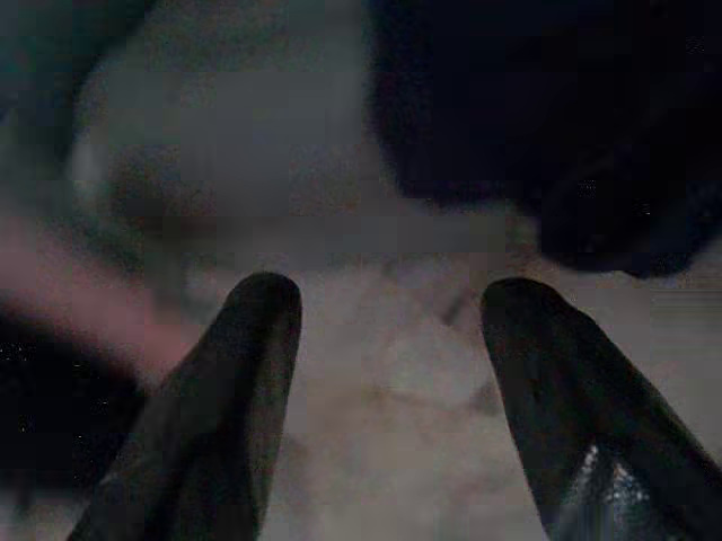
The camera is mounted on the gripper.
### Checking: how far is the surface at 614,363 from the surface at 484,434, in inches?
The distance is about 25.6in.

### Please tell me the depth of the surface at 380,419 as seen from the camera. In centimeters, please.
72.0cm.

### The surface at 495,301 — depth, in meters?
Looks like 0.095m.

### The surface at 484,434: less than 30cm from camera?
Nope.

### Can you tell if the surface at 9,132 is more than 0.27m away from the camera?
Yep.

